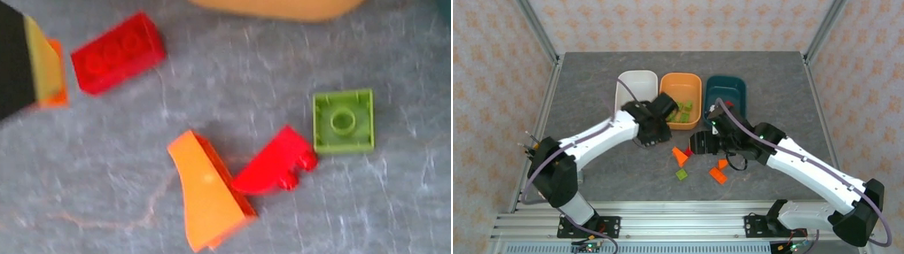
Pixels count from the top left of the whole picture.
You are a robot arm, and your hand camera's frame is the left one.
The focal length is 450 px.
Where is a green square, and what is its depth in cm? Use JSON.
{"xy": [344, 123], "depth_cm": 25.2}
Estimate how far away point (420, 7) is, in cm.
25.7
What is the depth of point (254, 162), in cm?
25.8
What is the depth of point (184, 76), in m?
0.314
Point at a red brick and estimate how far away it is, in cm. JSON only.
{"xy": [119, 53], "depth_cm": 31.4}
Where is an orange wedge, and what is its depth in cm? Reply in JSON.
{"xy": [210, 191], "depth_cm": 26.7}
